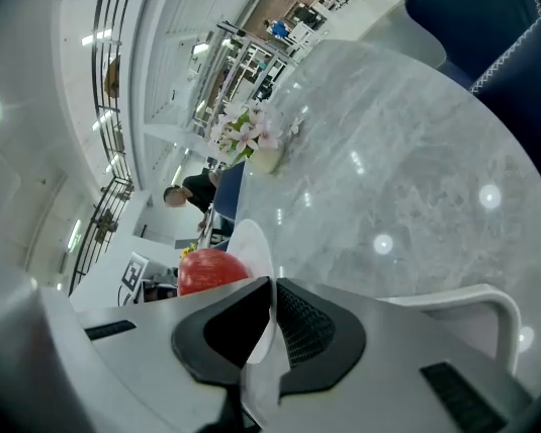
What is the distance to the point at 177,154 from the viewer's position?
13.396 feet

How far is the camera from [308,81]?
1.203ft

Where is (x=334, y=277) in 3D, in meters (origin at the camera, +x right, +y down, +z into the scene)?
(0.078, 0.077, 0.176)

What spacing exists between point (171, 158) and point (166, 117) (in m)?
1.636

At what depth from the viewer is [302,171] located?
0.952 ft

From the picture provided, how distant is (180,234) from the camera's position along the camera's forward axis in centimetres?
400.4

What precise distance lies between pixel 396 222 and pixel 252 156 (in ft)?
1.130

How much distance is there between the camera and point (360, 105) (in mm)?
188

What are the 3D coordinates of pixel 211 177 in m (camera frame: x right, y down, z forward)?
(-0.595, -0.388, 1.456)

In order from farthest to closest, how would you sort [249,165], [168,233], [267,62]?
[168,233] > [267,62] > [249,165]

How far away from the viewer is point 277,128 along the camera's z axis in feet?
1.048

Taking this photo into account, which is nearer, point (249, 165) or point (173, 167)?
point (249, 165)

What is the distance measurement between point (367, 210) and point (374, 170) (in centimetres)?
5.1

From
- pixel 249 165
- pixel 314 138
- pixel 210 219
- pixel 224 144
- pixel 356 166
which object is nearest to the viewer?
pixel 356 166

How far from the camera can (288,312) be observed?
0.089m

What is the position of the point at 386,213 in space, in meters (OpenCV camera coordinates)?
(0.122, -0.001, 0.138)

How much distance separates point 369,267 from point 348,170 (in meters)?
0.130

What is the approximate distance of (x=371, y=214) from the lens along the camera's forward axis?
15.3 cm

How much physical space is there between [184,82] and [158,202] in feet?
11.589

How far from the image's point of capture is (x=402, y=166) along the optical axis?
0.419 ft

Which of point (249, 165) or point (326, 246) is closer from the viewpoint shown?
point (326, 246)

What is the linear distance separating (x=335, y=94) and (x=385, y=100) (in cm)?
13.7

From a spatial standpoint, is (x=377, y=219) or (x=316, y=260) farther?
(x=316, y=260)
